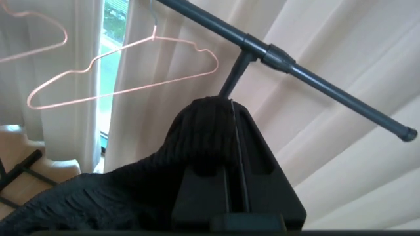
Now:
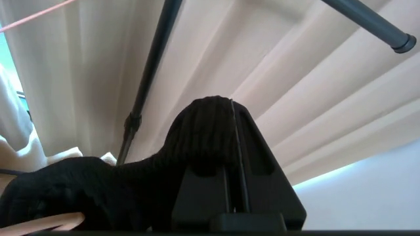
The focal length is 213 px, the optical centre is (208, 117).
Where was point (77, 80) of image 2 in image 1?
[145, 129]
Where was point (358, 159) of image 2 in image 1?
out of view
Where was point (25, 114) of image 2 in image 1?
[99, 149]
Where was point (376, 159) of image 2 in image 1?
out of view
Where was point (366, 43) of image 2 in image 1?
hidden
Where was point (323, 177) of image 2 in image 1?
out of view
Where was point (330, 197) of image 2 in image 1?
out of view
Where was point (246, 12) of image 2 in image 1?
[285, 95]
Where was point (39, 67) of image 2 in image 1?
[123, 116]
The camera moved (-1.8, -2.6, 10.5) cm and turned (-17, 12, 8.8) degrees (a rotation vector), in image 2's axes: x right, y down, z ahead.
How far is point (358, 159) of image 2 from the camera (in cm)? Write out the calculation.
Match in image 1: out of view, so can't triangulate
Depth ≈ 94.7 cm
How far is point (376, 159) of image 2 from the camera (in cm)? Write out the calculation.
Match in image 1: out of view, so can't triangulate
Depth ≈ 89.0 cm
